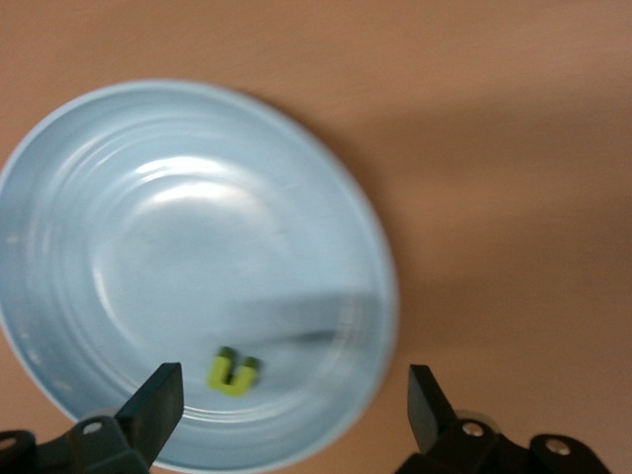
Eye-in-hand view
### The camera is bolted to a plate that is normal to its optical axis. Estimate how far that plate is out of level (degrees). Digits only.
17

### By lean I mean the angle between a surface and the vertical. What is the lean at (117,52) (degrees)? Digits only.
90

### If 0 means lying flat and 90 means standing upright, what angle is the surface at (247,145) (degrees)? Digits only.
22

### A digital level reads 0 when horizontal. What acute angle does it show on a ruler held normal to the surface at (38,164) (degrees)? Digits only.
31

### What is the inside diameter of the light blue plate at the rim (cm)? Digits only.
18.9

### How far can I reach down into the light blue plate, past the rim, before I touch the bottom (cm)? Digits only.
2.2

